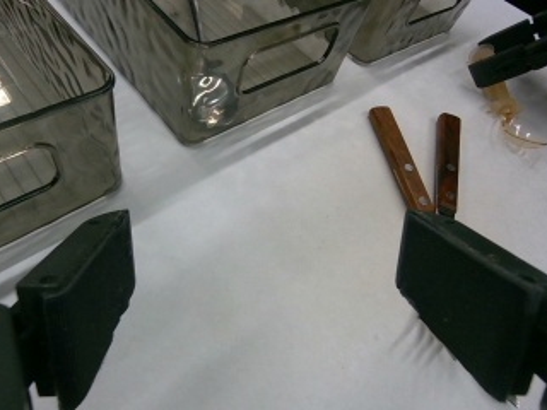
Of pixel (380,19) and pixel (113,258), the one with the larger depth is pixel (380,19).
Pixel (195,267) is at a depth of 198 mm.
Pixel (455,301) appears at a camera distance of 83 mm.
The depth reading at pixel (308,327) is 196 mm.
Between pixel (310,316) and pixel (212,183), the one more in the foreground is pixel (310,316).
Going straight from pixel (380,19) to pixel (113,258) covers 299 mm.
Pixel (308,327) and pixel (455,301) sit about 123 mm from each other.
